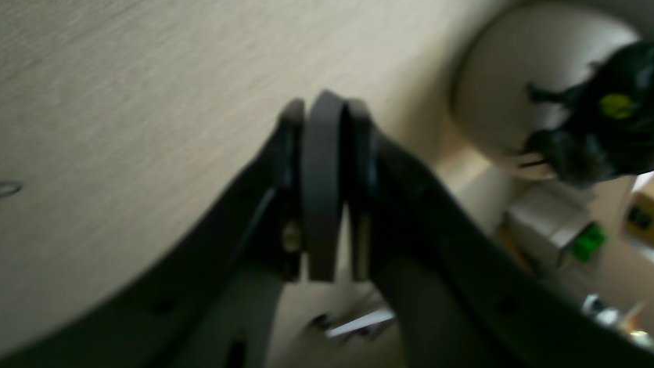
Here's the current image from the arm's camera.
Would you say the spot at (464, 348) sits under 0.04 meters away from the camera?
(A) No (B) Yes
(A)
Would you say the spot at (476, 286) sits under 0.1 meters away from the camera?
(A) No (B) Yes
(B)
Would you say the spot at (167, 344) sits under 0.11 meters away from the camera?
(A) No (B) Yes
(B)
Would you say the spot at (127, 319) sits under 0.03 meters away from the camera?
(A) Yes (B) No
(B)
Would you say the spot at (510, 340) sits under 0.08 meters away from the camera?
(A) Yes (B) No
(A)
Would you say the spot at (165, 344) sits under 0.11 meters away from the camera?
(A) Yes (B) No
(A)
